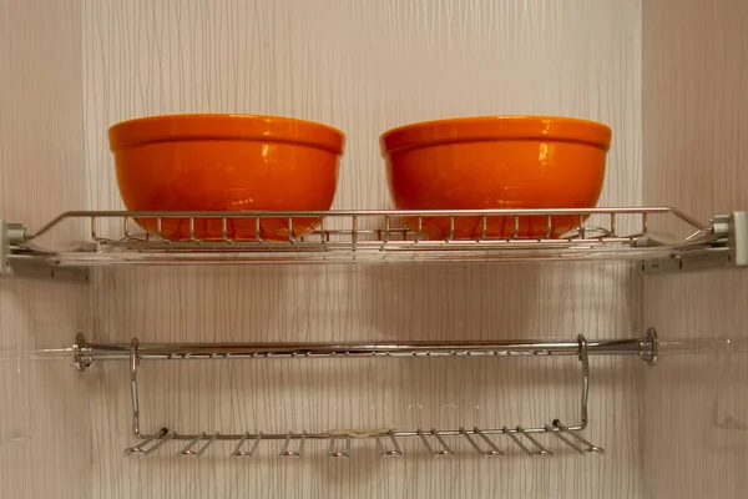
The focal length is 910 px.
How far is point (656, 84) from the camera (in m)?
0.91
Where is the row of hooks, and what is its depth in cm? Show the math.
Location: (383, 442)
Edges: (125, 449), (596, 445)
Span in pixels = sqrt((596 - 125)^2 + (449 - 445)^2) = 471 px
Physical span: about 47.8 cm
Depth = focal length * physical span / span in pixels = 910 * 47.8 / 471 = 92.4 cm
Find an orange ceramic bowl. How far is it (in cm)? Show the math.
Location: (226, 170)
Edges: (116, 167), (335, 175)
Span in pixels = sqrt((335 - 116)^2 + (175 - 167)^2) = 219 px
Physical span: about 17.4 cm
Depth = focal length * physical span / span in pixels = 910 * 17.4 / 219 = 72.3 cm
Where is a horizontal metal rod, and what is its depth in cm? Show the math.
Location: (365, 351)
Edges: (76, 351), (655, 341)
Span in pixels = sqrt((655 - 76)^2 + (351 - 341)^2) = 579 px
Physical span: about 56.2 cm
Depth = focal length * physical span / span in pixels = 910 * 56.2 / 579 = 88.3 cm
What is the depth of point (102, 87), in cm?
92.9
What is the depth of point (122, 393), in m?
0.92
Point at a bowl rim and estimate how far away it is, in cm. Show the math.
Location: (225, 130)
Edges: (110, 127), (344, 135)
Span in pixels = sqrt((344 - 110)^2 + (135 - 127)^2) = 234 px
Physical span: about 18.5 cm
Depth = focal length * physical span / span in pixels = 910 * 18.5 / 234 = 71.9 cm
